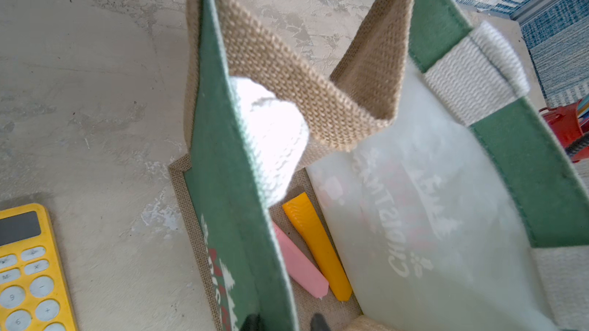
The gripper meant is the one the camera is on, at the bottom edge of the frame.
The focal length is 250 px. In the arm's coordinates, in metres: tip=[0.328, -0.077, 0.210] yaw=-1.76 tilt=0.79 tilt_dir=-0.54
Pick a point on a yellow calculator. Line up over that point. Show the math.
Yellow calculator: at (12, 329)
Spot straight below the gripper: (229, 279)
Gap right in the picture ≈ -0.172 m
Gap up in the picture ≈ -0.031 m
Picture right, in the arm's axes = (cos(yaw), sin(yaw)) = (cos(-1.76), sin(-1.76)) = (-0.188, -0.982)
Picture up, in the arm's axes = (-sin(yaw), cos(yaw)) = (0.982, -0.188)
Move = gap right × picture right + gap up × picture up = -0.172 × (-0.188, -0.982) + (-0.031) × (0.982, -0.188) = (0.002, 0.175) m
New position = tip + move = (0.328, -0.077) + (0.002, 0.175) = (0.330, 0.098) m
Distance to move = √(0.002² + 0.175²) = 0.175 m
Lined up before the move (within 0.02 m)? 0.175 ≥ 0.02, so no
